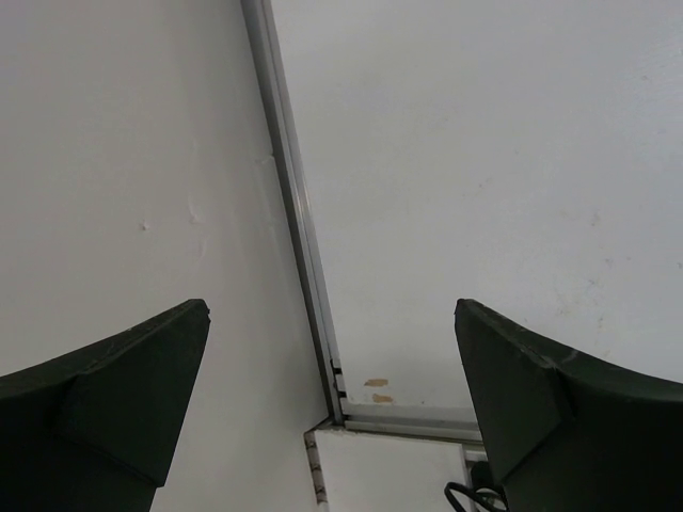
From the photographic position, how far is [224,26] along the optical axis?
546 millimetres

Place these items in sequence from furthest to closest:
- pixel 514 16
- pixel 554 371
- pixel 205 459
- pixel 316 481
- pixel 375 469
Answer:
pixel 316 481
pixel 375 469
pixel 205 459
pixel 514 16
pixel 554 371

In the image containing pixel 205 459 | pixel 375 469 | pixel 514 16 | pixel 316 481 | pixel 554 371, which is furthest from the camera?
pixel 316 481

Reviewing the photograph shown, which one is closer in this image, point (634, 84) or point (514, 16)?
point (634, 84)

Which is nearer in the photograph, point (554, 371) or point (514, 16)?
point (554, 371)

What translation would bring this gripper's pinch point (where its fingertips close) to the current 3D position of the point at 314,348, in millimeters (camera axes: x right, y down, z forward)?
(-36, 103, 427)

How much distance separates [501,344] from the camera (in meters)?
0.107

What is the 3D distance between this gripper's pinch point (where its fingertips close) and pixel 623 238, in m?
0.275

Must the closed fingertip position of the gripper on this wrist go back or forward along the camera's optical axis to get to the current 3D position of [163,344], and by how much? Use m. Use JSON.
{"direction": "back", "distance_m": 0.033}

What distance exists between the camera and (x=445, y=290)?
1.328ft

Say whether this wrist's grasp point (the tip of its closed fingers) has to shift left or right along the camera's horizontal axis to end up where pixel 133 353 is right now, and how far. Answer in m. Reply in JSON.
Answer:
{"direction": "left", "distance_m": 0.045}

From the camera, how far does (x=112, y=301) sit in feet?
1.211

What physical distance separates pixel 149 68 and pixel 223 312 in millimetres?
274

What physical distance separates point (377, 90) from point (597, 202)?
23.0 centimetres

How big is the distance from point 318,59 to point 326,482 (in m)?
0.506

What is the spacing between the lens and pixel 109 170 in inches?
15.28

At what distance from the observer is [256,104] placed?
0.569m

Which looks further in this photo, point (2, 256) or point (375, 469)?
point (375, 469)

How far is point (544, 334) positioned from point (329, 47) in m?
0.362

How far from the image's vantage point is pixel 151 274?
1.324 feet

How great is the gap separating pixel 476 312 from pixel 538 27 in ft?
1.015

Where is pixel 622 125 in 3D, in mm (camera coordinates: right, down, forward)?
(207, -102, 307)

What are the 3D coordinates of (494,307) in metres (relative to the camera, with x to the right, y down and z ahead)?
(0.137, 0.042, 0.379)

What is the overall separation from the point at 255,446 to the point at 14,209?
1.082ft

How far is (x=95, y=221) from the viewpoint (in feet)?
1.211

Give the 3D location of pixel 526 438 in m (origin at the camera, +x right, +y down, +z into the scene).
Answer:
(0.041, 0.040, 0.093)

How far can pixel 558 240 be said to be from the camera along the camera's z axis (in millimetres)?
340
